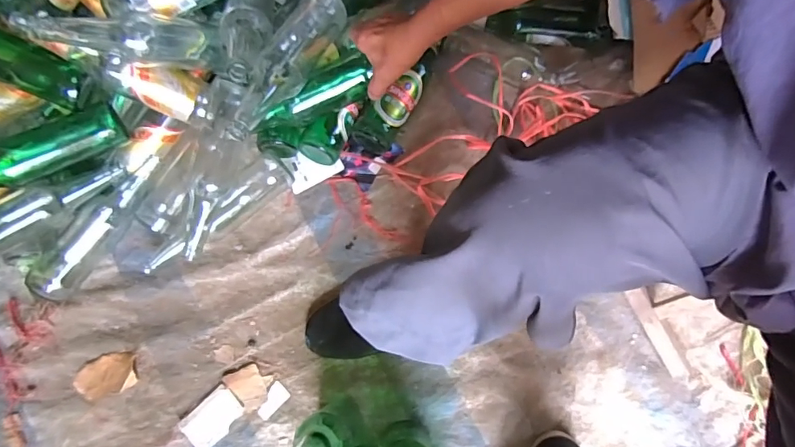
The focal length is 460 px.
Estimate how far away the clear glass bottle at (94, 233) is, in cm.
71.3
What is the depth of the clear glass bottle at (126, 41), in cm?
60.4
